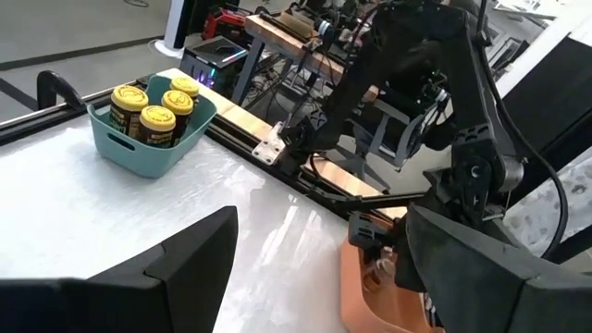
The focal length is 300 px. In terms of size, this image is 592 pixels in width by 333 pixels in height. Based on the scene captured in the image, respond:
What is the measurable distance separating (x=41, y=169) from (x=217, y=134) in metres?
0.305

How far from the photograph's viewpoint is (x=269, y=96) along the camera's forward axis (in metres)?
2.263

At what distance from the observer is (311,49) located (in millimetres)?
1529

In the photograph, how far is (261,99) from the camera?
6.915ft

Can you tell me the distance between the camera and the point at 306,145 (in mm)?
593

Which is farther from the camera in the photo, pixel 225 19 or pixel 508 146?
pixel 225 19

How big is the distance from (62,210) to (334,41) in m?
1.416

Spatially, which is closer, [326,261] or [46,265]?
[46,265]

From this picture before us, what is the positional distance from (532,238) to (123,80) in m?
3.189

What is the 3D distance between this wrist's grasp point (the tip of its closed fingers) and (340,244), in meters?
0.492

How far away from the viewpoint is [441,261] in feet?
0.278

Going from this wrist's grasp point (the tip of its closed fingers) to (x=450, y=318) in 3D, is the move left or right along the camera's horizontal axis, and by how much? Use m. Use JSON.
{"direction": "right", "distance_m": 0.032}

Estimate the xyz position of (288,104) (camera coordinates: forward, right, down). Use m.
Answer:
(2.429, -0.079, -0.528)

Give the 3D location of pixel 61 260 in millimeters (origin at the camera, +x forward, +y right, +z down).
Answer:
(351, -280, 108)

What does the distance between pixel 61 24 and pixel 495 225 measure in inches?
118.51

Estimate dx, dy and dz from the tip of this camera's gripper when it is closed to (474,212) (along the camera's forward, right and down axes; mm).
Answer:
(230, 191, 30)

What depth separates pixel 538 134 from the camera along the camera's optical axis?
2.981 meters

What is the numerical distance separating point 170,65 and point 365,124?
67.66 inches

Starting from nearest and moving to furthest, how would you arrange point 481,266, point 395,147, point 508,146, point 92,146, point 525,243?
point 481,266, point 508,146, point 92,146, point 395,147, point 525,243

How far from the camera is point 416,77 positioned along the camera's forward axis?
153.3cm

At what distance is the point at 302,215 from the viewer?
1.953ft

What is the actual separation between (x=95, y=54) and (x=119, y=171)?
7.269ft

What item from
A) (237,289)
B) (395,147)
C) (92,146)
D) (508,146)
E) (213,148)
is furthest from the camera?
(395,147)

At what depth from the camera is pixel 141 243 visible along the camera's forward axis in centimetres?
41.0

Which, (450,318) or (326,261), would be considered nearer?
(450,318)

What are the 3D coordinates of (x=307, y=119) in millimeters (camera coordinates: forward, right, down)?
(585, 19, -96)

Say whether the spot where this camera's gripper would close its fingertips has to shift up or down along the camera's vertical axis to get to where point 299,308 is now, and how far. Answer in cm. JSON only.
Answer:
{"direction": "down", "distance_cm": 18.8}
